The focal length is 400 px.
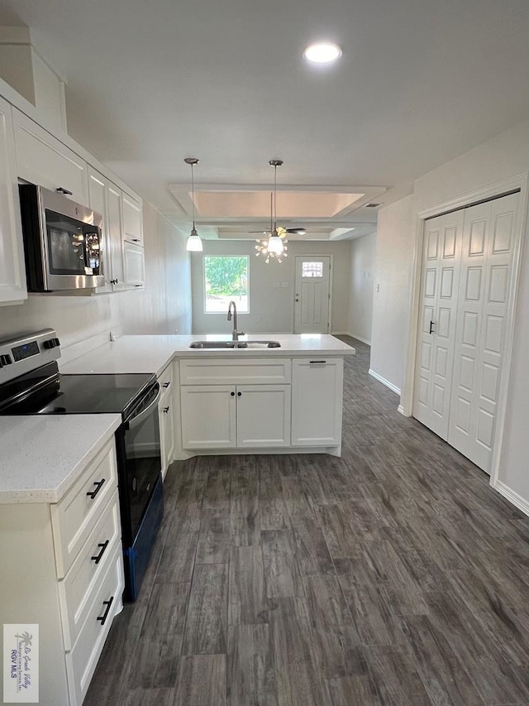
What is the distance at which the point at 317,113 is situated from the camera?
2.46 metres

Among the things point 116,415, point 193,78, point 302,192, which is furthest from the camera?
point 302,192

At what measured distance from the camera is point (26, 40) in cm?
172

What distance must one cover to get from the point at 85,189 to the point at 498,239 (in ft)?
8.91

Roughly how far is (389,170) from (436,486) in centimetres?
272

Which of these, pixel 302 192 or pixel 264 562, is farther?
pixel 302 192

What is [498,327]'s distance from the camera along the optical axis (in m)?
2.86

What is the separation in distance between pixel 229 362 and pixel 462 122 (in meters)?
2.23

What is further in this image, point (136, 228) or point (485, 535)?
point (136, 228)

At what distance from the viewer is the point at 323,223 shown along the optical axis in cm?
646

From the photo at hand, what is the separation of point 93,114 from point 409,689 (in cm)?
329

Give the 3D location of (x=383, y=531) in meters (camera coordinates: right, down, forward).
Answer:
(0.70, 1.04, 2.34)

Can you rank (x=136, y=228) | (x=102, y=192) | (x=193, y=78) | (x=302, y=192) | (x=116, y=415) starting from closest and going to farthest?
(x=116, y=415), (x=193, y=78), (x=102, y=192), (x=136, y=228), (x=302, y=192)

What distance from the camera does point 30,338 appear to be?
1.96 meters

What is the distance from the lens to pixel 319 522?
2.43 m

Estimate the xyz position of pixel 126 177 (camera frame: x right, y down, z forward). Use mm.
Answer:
(-1334, -1699, 3887)

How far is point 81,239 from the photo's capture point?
1.92m

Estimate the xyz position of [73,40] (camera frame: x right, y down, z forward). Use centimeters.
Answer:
(-83, -135, 174)

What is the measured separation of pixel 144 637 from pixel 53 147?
2.09 metres

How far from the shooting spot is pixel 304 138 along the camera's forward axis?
2.87m

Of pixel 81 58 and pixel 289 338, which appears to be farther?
pixel 289 338

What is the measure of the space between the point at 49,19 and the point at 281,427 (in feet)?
8.80

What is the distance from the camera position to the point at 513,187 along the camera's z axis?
2.64 metres
